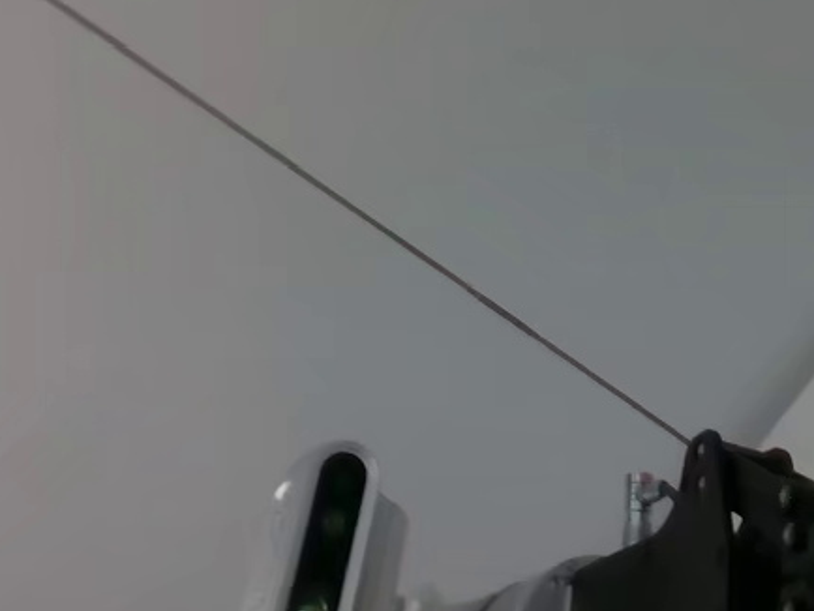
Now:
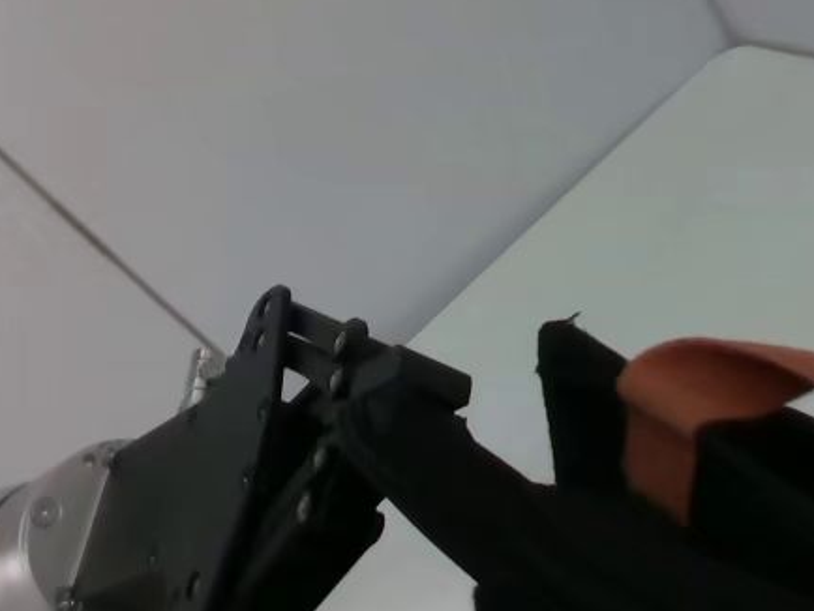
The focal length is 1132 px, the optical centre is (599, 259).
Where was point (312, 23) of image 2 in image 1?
[672, 96]
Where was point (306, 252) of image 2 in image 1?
[706, 311]
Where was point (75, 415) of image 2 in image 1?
[534, 492]
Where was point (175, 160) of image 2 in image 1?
[575, 249]
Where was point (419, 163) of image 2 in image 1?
[797, 205]
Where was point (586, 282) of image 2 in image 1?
out of view
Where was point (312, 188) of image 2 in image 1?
[700, 250]
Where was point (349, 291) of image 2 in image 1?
[753, 342]
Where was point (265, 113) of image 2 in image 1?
[645, 189]
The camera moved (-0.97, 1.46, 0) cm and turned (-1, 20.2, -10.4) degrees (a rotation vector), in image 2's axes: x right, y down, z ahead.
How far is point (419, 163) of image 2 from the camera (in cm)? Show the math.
Match in image 1: (797, 205)
Lens distortion: small
Without the rotation = (797, 205) rotated by (1, -20.2, 10.4) degrees = (404, 185)
Parallax in y = 185 - 163 = 22 px
Pixels from centre = 185 - 259 = -74 px
Depth = (focal length * move down - pixels from centre * move ahead) / parallax = (1132 * 1.46 - (-74) * 0) / 22 = (1652.72 - 0) / 22 = 1652.72 / 22 = 75.1 cm
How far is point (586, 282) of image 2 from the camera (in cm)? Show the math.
Match in image 1: out of view, so can't triangulate
Estimated depth: about 68.5 cm
